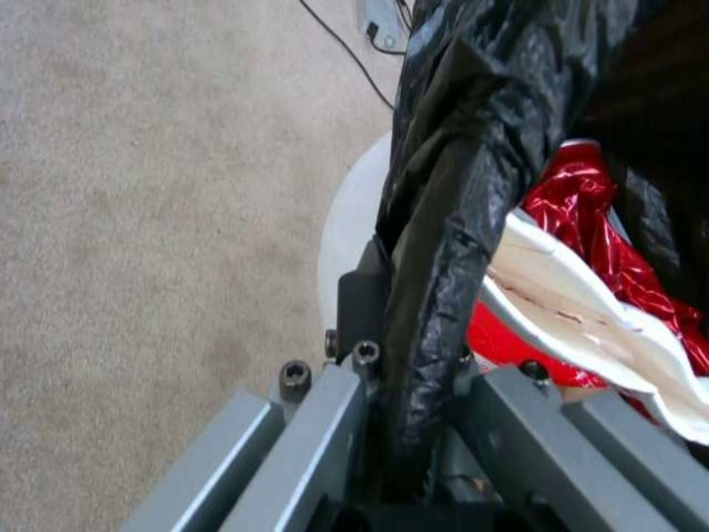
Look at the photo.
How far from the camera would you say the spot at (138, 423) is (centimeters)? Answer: 41.9 cm
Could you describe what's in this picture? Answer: A grey metal gripper is at the rim of a white container lined with a black plastic bag, with shiny red material and a white-edged, cream-coloured item inside, next to a beige carpet with some dark cables on it.
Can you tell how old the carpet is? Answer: No, the photo can't tell me the carpet's age.
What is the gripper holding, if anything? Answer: It appears to be gripping the edge of a black plastic bag.
